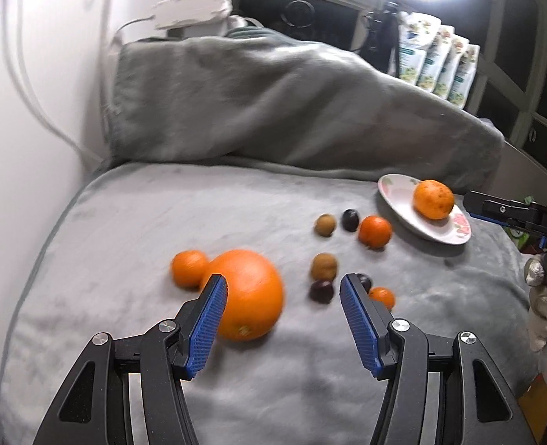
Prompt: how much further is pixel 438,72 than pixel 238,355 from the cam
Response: 25.4 centimetres farther.

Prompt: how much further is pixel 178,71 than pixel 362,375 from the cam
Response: 11.9 centimetres farther.

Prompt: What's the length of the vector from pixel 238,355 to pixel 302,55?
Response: Roughly 36.3 centimetres.

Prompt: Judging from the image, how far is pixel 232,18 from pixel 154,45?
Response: It's about 12.1 centimetres.

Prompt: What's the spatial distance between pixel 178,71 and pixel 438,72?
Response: Estimated: 59.7 centimetres.

